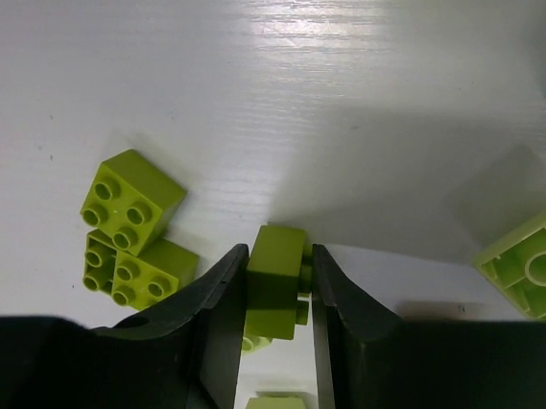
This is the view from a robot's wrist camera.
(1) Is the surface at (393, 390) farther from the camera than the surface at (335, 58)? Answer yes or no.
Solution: no
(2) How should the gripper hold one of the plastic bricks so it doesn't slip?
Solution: Grip it firmly on two opposite flat sides, keeping the jaws clear of the studs.
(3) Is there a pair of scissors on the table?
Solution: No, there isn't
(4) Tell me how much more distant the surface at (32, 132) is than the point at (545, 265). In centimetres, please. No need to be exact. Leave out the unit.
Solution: 7
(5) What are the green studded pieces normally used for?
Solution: Building toy models
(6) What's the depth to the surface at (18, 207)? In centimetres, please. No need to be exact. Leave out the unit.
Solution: 21
